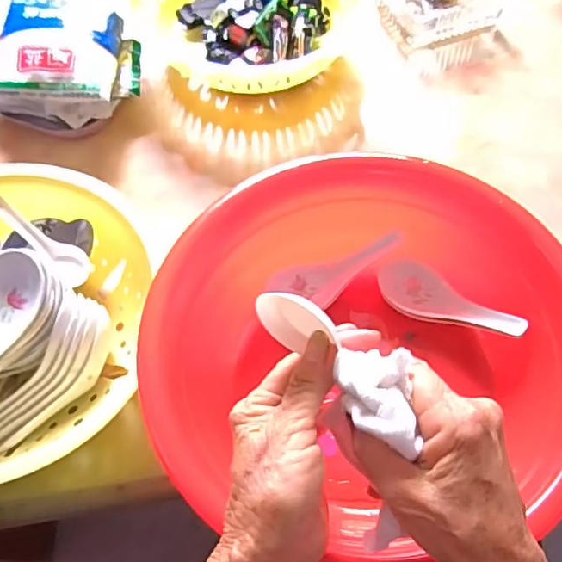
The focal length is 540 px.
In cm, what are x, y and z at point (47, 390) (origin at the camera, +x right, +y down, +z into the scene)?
(-17.2, 8.4, 41.0)

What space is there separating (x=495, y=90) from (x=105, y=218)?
42.6 cm

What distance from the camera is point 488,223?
0.41 m

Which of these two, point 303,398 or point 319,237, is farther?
point 319,237

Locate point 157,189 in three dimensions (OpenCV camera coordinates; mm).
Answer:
(-112, -80, 535)

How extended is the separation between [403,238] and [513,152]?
22.1cm

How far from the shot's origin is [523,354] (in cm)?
39.8

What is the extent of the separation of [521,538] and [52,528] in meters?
0.79

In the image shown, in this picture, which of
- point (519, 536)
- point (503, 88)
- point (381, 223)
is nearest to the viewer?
point (519, 536)

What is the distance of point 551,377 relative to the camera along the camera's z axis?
36.5 centimetres

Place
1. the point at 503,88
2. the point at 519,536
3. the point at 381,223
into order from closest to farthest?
the point at 519,536 < the point at 381,223 < the point at 503,88

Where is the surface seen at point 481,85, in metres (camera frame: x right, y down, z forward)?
(0.220, -0.207, 0.609)

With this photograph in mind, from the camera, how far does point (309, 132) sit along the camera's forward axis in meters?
0.61

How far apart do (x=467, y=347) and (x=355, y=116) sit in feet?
1.06

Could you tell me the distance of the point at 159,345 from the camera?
1.178 ft

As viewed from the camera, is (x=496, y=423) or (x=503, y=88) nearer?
(x=496, y=423)

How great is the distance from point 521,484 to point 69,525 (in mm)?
732

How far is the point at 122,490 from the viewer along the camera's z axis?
1.303 ft

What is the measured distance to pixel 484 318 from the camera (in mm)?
417

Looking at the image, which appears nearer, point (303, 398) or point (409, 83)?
point (303, 398)

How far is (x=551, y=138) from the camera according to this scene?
22.03 inches

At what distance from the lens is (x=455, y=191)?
0.42m

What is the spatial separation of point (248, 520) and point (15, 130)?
1.600 ft
